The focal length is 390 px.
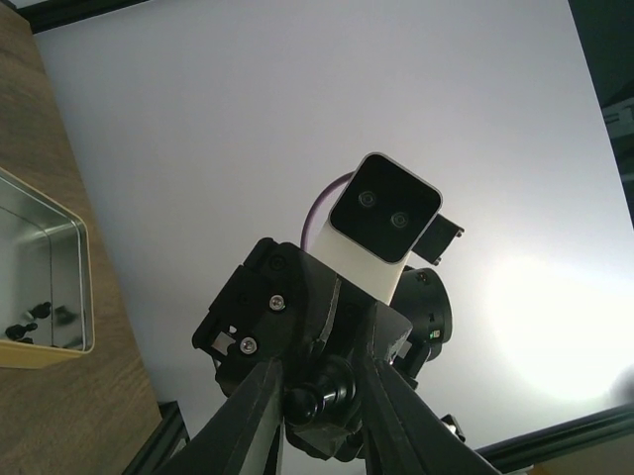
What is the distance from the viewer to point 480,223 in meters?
0.746

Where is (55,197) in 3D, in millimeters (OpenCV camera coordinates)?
(-388, -64, 561)

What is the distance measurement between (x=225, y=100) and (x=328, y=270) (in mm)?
631

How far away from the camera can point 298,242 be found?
28.66 inches

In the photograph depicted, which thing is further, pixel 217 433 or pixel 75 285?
pixel 75 285

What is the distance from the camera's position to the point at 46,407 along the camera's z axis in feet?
1.407

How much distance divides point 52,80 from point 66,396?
55.8 centimetres

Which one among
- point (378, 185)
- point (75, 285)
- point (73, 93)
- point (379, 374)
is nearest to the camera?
point (379, 374)

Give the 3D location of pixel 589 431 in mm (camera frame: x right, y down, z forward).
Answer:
(532, 379, 759)

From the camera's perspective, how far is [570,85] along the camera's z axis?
0.756 metres

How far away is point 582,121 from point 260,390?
35.68 inches

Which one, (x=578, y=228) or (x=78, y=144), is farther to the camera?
(x=578, y=228)

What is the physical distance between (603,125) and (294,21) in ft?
2.089

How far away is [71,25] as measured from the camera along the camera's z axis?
2.271ft

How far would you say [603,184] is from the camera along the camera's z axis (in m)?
0.765

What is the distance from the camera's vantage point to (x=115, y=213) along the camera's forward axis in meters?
0.707

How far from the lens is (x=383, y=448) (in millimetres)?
68

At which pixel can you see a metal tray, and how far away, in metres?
[77,247], 0.514 metres
